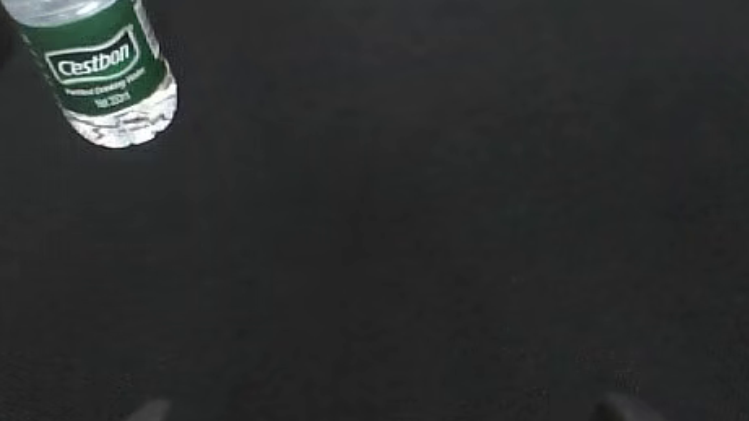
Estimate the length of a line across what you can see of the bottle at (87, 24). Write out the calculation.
Real size ≈ 5.4 cm
Opposite edges: (30, 49), (142, 1)
Apparent size = √((142 − 30)² + (49 − 1)²) = 122 px
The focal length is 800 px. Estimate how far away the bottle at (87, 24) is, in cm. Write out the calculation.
Distance from the camera = focal length × real size ÷ apparent size = 800 × 5.4 ÷ 122 = 35.4 cm
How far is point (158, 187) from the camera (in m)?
0.39
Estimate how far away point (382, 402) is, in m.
0.31
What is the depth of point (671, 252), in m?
0.34
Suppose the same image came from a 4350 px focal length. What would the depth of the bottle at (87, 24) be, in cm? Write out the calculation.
Distance from the camera = focal length × real size ÷ apparent size = 4350 × 5.4 ÷ 122 = 192.5 cm
